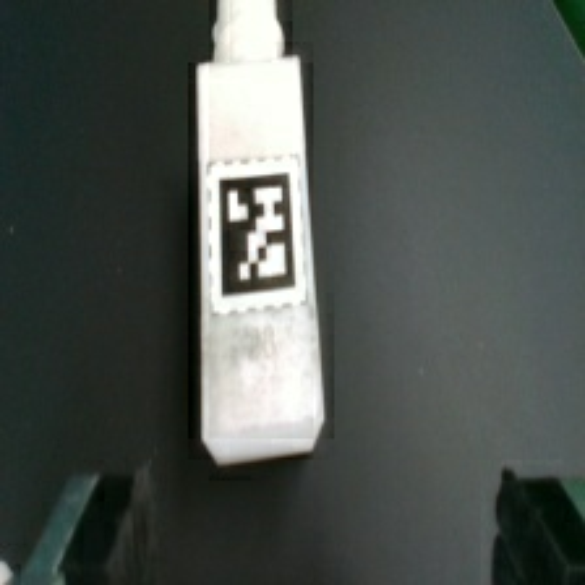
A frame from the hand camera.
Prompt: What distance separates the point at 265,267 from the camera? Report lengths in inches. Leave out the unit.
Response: 4.4

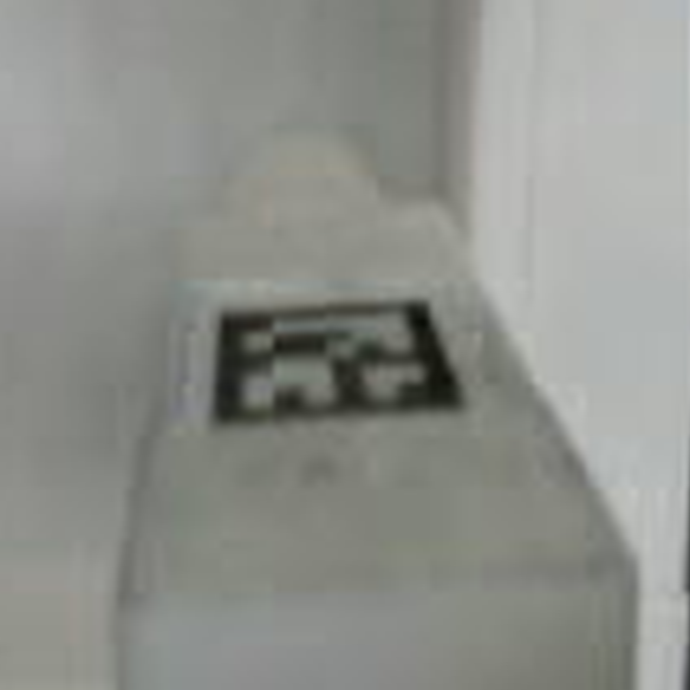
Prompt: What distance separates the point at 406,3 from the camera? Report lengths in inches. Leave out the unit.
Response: 5.7

